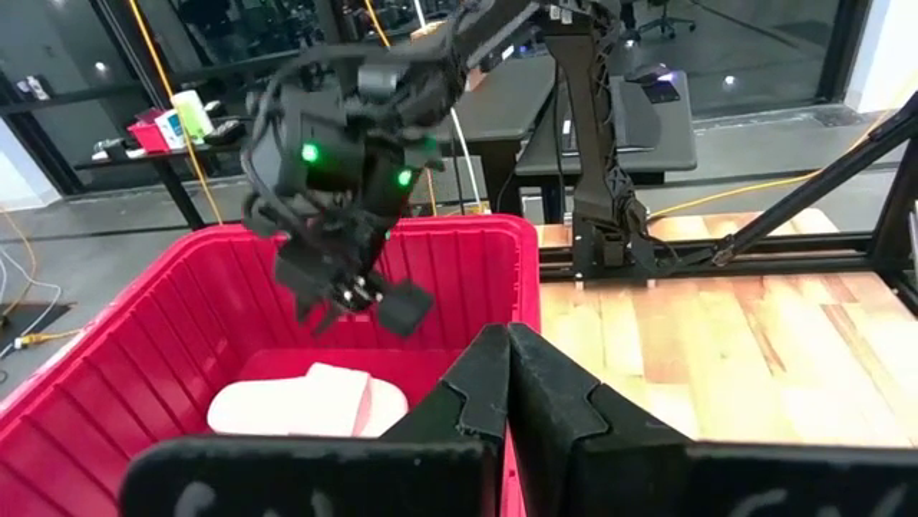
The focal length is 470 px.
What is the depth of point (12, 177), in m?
4.350
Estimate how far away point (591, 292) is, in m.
0.730
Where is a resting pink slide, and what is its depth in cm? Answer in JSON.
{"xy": [333, 402], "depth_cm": 53.1}
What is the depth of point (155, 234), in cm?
358.3
